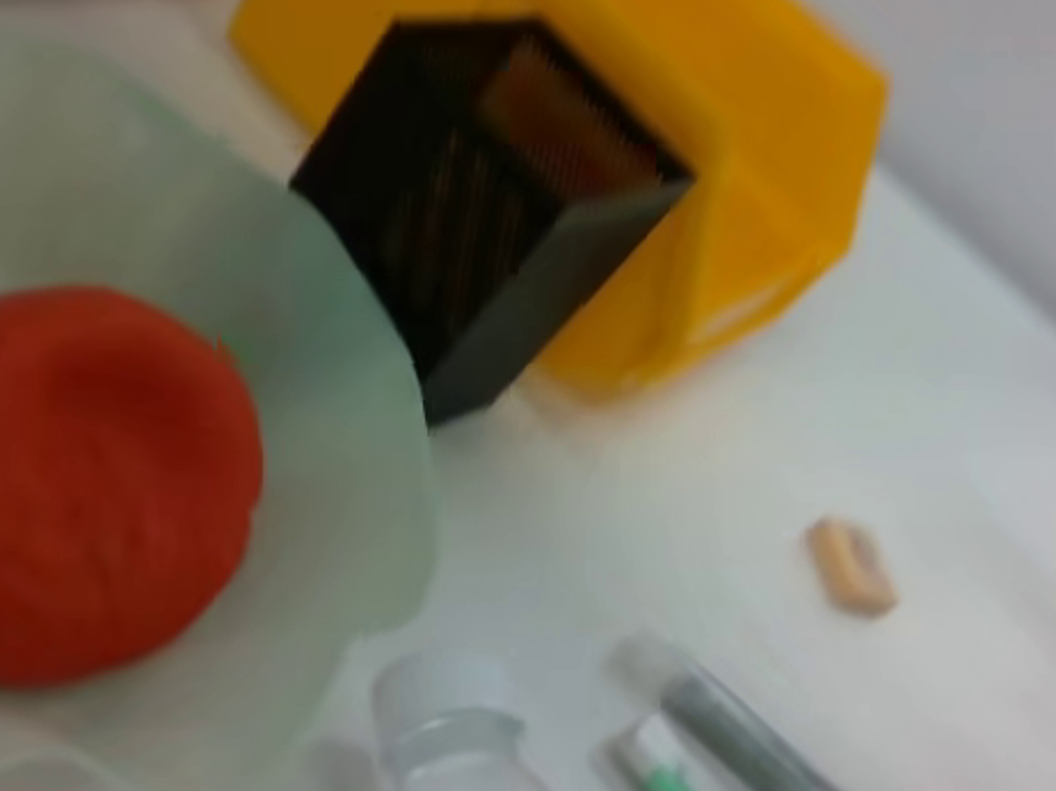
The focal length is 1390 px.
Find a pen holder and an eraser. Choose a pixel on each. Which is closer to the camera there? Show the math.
Pen holder: pixel (492, 211), depth: about 36.4 cm
Eraser: pixel (849, 565), depth: about 49.6 cm
Depths: 36.4 < 49.6
Closer: pen holder
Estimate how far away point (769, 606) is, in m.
0.476
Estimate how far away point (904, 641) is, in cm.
50.5
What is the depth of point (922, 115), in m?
0.818
